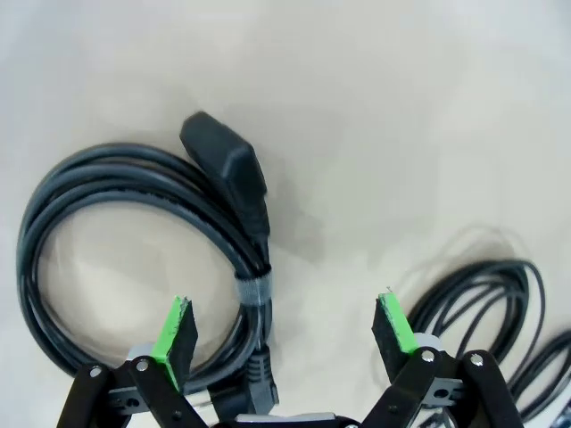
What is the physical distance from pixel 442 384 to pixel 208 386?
0.128m

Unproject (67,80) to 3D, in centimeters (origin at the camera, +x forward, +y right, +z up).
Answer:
(12.1, -10.5, 6.7)

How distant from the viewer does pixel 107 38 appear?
0.119 m

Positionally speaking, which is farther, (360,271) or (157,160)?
(360,271)

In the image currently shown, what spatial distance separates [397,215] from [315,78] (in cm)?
8.4

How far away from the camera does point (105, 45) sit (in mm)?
120

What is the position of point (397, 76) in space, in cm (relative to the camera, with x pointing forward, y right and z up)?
(14.7, 5.7, 7.3)

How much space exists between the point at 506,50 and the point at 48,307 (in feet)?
1.057

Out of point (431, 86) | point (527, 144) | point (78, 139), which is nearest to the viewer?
point (78, 139)

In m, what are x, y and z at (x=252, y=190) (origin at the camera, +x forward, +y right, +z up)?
(0.119, -0.012, 0.011)

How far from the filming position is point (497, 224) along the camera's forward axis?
0.184 metres

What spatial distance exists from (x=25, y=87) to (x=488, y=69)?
0.847 ft

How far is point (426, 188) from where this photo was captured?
167mm

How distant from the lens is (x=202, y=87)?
13.5cm

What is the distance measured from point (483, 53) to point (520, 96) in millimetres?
42

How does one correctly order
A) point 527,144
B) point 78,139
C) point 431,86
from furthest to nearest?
1. point 527,144
2. point 431,86
3. point 78,139

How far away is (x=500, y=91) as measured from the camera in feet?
0.519

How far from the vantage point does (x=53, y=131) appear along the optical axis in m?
0.127

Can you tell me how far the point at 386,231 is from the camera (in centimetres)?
17.0

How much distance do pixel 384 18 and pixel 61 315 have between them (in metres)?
0.242

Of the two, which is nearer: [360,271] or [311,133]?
[311,133]

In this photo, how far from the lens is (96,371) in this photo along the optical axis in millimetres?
90

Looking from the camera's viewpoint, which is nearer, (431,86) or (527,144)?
(431,86)
